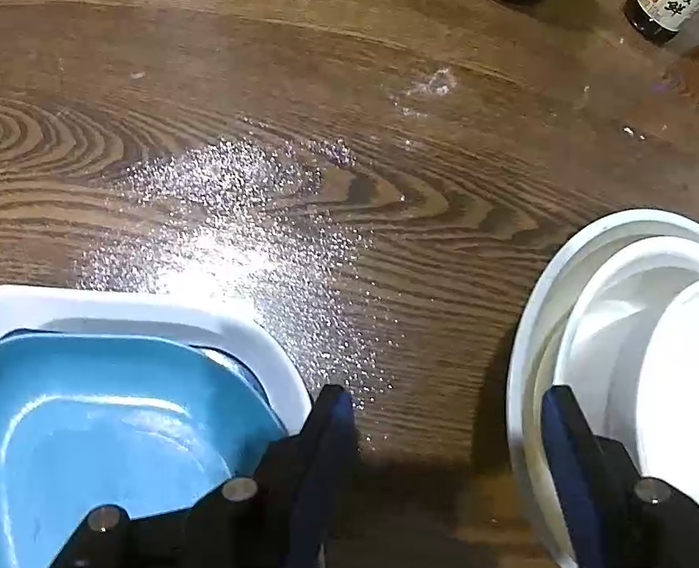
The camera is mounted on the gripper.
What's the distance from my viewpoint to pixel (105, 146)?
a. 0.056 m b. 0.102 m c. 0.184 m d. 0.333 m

c. 0.184 m

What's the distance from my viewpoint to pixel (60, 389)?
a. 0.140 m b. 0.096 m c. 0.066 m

a. 0.140 m

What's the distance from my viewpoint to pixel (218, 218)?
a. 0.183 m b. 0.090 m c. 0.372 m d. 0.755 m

a. 0.183 m

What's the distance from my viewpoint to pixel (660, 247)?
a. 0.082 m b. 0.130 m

b. 0.130 m

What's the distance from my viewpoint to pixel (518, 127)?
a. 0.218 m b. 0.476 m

a. 0.218 m

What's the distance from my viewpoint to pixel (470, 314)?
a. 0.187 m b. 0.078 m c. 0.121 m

a. 0.187 m

